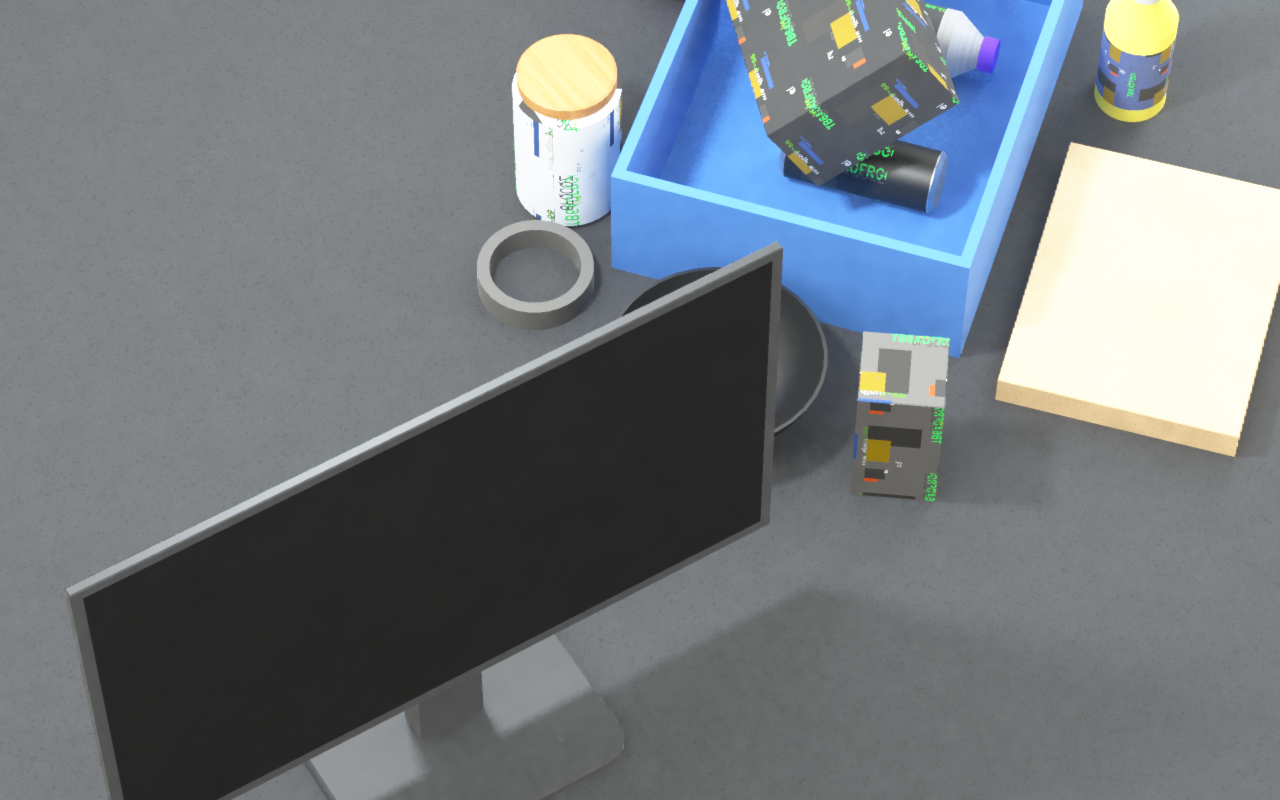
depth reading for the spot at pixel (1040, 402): 325 centimetres
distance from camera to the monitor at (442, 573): 288 centimetres
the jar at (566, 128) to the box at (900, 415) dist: 38 centimetres
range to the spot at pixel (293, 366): 328 centimetres
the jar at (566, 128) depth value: 326 centimetres
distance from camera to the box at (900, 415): 312 centimetres
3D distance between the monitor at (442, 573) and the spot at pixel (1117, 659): 57 centimetres
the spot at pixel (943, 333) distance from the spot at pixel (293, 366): 53 centimetres
